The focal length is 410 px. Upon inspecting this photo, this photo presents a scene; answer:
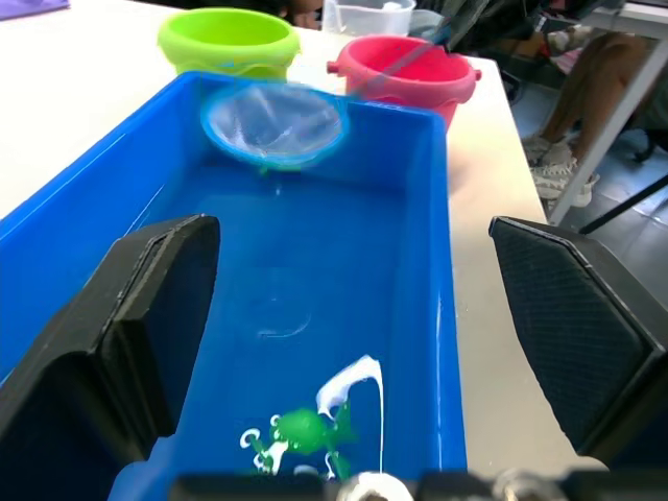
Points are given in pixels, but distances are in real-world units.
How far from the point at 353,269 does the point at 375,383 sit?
0.077 meters

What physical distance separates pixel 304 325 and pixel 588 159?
134.9cm

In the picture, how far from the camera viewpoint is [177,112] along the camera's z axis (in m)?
0.271

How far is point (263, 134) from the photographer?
0.277m

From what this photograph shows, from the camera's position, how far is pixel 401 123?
28.2 cm

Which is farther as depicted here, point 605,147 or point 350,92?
point 605,147

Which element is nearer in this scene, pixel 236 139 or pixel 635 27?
pixel 236 139

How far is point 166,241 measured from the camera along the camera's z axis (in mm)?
70

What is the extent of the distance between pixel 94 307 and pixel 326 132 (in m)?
0.232

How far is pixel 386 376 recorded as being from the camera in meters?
0.196

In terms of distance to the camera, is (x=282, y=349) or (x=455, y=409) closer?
(x=455, y=409)

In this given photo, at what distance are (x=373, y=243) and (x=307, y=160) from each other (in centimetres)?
6.8

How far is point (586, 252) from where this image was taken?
69 millimetres

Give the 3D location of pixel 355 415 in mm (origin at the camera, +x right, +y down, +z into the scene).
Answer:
(10, 72, 181)

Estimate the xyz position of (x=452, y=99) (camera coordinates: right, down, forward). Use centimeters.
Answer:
(9.0, -11.5, 30.6)

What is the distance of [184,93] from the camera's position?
274mm

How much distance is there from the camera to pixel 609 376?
6.0cm
